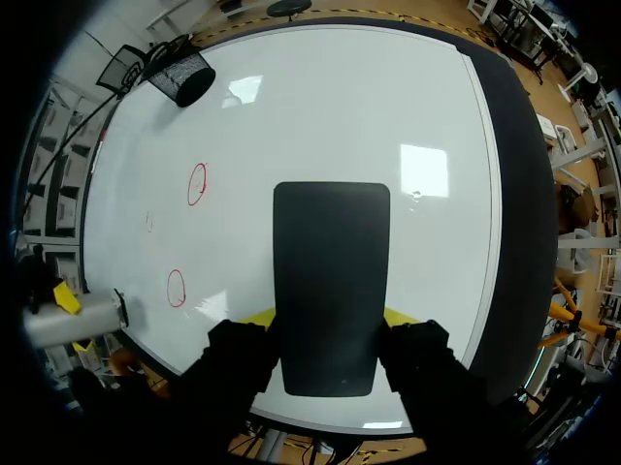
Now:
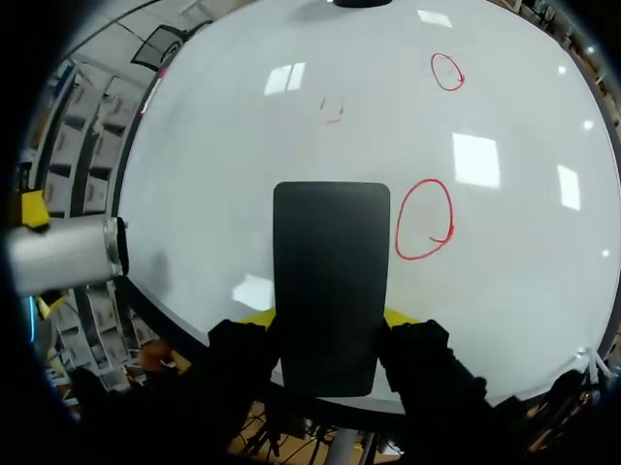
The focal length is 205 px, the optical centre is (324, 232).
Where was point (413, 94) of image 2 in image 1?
[175, 213]
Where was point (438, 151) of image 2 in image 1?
[179, 253]
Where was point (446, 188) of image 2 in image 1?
[181, 275]
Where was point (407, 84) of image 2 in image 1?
[174, 204]
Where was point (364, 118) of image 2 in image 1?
[157, 232]
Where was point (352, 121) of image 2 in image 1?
[154, 233]
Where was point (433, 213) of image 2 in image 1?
[177, 287]
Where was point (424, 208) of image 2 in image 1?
[174, 284]
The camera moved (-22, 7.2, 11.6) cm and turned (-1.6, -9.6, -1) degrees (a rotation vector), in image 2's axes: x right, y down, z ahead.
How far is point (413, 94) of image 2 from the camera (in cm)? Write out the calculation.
Same point in image 1: (175, 213)
Lens distortion: too large to triangulate
Estimated depth ≈ 11.9 cm
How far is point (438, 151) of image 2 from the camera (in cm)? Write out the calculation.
Same point in image 1: (179, 253)
Lens distortion: too large to triangulate
Estimated depth ≈ 11.6 cm
